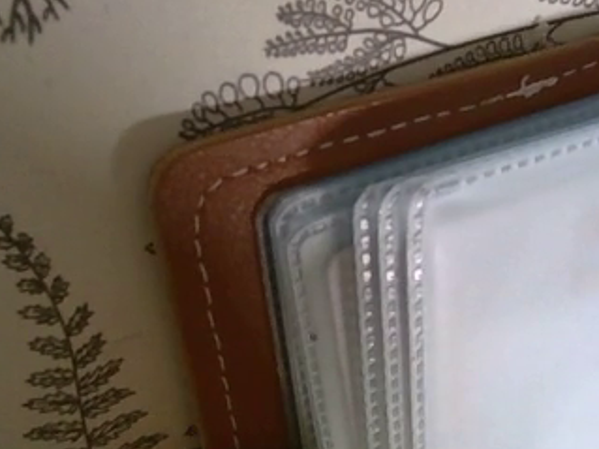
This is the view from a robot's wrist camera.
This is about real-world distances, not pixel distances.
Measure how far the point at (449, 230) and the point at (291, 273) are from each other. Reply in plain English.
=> My estimate is 1.8 cm.
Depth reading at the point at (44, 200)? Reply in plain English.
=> Roughly 6.9 cm.
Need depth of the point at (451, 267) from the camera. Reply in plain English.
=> The depth is 8.3 cm.
